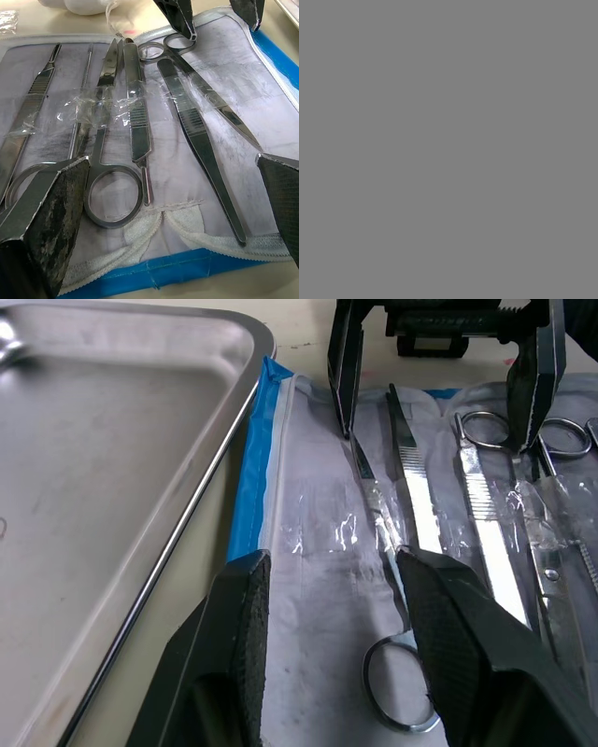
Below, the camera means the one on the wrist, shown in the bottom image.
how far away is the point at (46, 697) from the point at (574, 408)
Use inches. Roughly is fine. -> Roughly 9 inches in a straight line.
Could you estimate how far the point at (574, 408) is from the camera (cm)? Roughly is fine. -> I'd estimate 17 centimeters.
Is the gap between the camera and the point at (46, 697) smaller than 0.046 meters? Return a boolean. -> false
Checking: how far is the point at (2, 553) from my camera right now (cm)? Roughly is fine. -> About 15 centimeters.
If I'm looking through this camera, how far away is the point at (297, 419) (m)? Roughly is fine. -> Around 0.18 meters.
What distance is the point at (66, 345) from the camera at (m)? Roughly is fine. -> Close to 0.25 meters.
